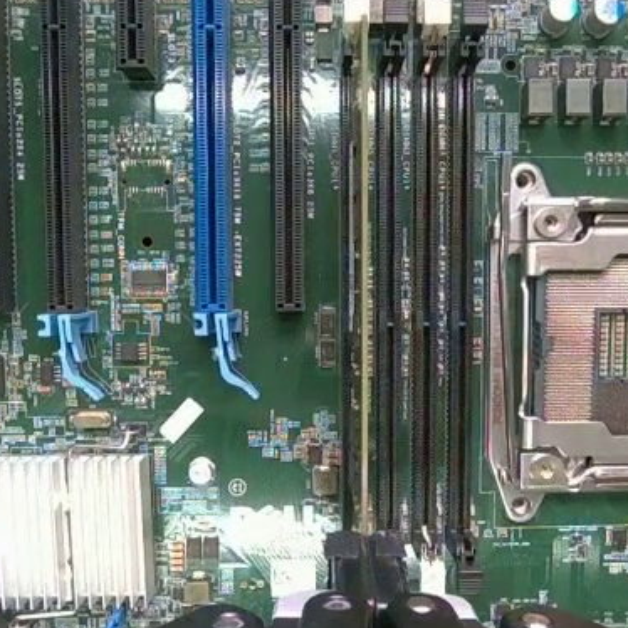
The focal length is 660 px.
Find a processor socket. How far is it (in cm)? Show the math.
Location: (622, 294)
Edge pixels: (616, 199), (619, 490)
Span in the image = sqrt((619 - 616)^2 + (490 - 199)^2) = 291 px
Actual span: about 8.3 cm
Depth = focal length * actual span / span in the image = 660 * 8.3 / 291 = 18.8 cm
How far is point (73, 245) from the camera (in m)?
0.182
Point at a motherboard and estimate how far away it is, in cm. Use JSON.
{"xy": [326, 227], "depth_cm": 18.7}
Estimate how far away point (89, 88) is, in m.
0.183
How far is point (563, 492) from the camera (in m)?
0.194
